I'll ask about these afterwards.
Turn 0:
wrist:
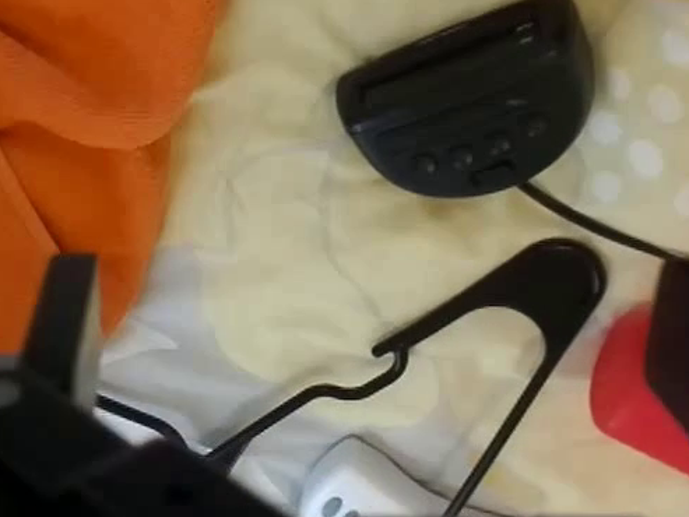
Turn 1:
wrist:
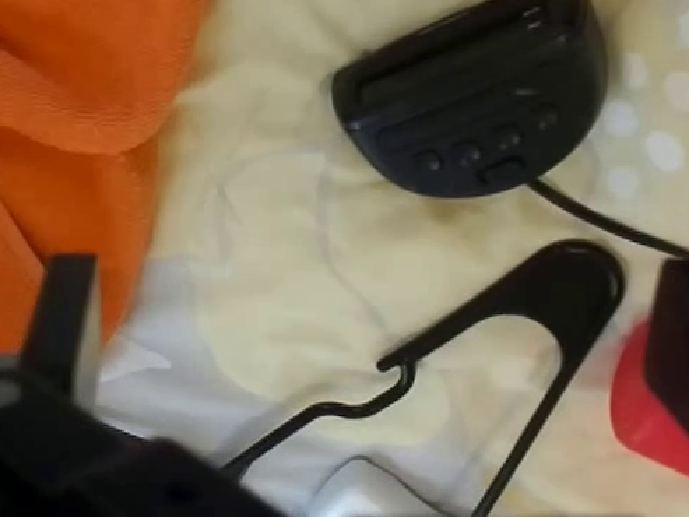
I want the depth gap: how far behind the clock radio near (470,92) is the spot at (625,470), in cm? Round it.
About 14 cm further away.
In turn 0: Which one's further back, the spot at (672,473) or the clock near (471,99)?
It's the spot at (672,473).
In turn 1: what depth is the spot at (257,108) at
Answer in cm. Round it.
About 42 cm.
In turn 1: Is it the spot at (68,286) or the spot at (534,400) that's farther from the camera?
The more distant is the spot at (534,400).
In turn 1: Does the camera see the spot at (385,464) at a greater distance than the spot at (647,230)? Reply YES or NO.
YES
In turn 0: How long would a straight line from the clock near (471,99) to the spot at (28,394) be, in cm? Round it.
Around 32 cm, point to point.
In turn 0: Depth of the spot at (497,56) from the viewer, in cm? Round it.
41 cm, roughly.
